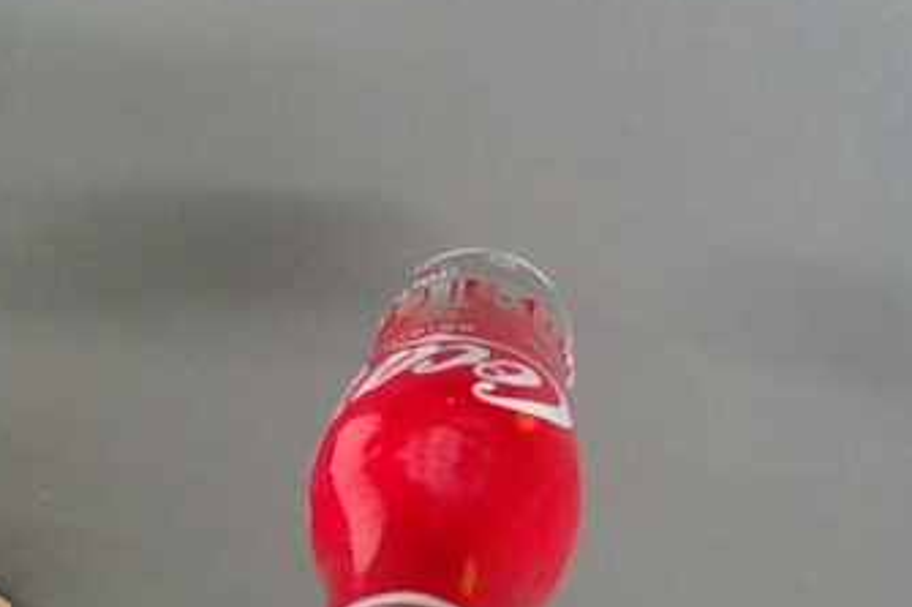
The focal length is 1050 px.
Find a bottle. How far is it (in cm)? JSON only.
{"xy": [447, 507], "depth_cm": 15.4}
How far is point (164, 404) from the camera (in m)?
0.539
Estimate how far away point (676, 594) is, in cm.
57.7
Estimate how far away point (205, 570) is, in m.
0.589
